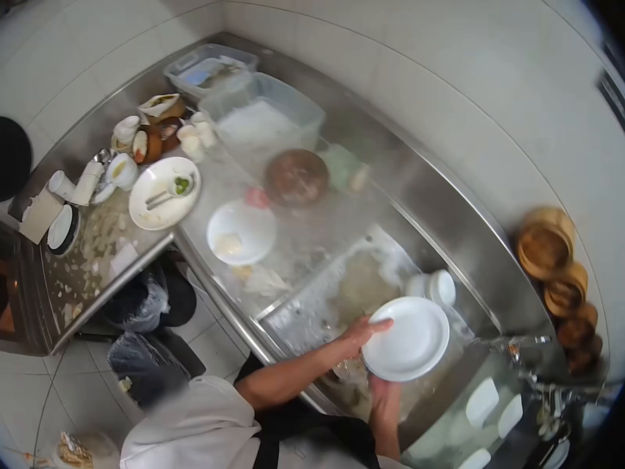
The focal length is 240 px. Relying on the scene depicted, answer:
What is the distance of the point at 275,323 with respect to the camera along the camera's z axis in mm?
676

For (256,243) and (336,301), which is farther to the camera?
(336,301)

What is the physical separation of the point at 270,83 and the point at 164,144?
0.421 m

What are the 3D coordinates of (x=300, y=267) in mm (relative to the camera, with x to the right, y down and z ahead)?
(-30, 86, 617)

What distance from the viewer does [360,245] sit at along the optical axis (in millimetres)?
789

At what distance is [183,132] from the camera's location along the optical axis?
68.2cm

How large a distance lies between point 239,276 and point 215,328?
80.4 centimetres

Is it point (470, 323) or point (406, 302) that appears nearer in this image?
point (406, 302)

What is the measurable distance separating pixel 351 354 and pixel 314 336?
0.237 m

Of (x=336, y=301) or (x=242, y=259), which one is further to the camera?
(x=336, y=301)

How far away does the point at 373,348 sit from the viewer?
46.3cm

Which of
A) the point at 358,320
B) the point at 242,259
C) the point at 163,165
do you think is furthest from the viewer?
the point at 163,165

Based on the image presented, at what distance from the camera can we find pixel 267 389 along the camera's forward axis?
363 millimetres

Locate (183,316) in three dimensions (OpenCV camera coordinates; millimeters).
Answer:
(-750, 493, 1224)

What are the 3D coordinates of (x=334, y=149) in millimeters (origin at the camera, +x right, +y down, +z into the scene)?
(70, -260, 712)

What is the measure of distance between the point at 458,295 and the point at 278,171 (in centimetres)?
76.2

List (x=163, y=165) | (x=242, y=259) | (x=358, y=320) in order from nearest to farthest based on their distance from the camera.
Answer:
1. (x=358, y=320)
2. (x=242, y=259)
3. (x=163, y=165)

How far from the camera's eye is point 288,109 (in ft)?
2.122

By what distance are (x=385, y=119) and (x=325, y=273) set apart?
0.489 meters

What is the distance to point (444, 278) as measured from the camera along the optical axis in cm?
62.9

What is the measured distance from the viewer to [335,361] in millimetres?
442

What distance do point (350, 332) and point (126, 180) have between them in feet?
2.700

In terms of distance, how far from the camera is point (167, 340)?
1.217m
